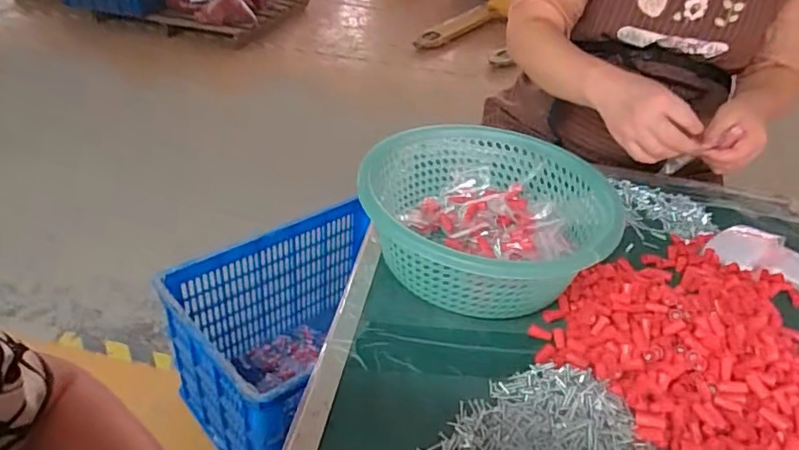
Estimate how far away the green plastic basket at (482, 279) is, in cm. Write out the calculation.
Edges: (362, 208), (624, 208)
Physical span: about 29.3 cm
Span in pixels = 624 - 362 = 262 px
Focal length: about 560 px
Distance from the camera = focal length * physical span / span in pixels = 560 * 29.3 / 262 = 62.6 cm
